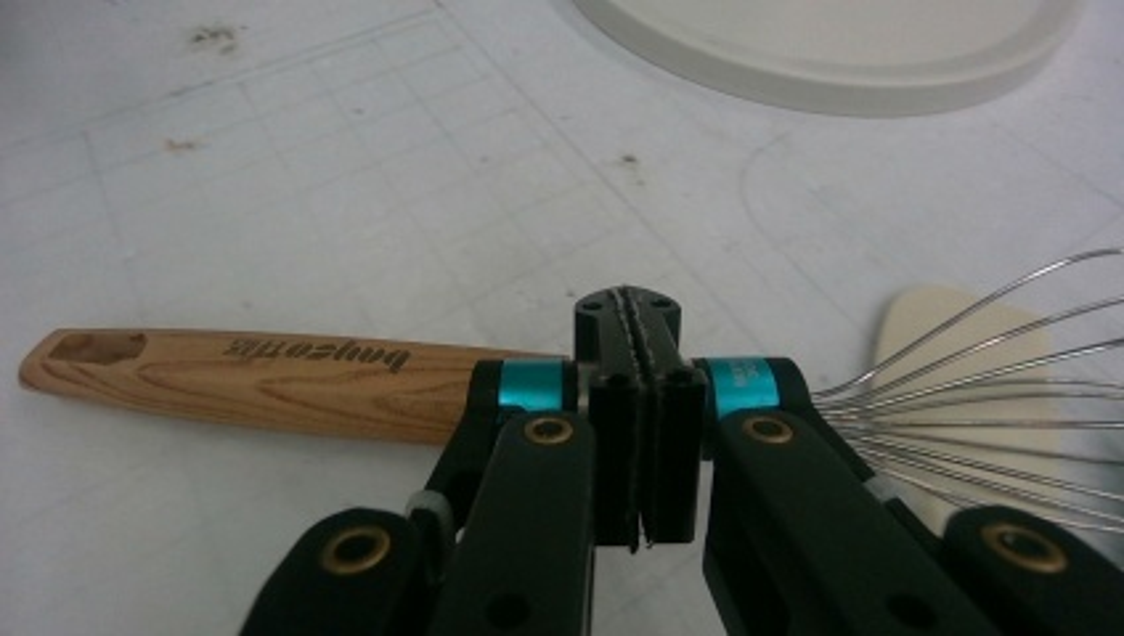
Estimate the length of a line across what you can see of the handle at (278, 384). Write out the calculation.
True size ~ 2.1 cm
Endpoints: (275, 429), (283, 334)
Size in the image = sqrt((283 - 275)**2 + (429 - 334)**2) = 95 px
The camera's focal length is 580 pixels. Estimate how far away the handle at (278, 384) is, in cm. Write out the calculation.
Depth = focal length * true size / size in the image = 580 * 2.1 / 95 = 12.8 cm
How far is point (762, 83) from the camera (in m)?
0.185
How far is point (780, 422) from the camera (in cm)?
7.2
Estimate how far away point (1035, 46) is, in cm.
19.2
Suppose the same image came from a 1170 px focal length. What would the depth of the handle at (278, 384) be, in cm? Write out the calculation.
Depth = focal length * true size / size in the image = 1170 * 2.1 / 95 = 25.9 cm
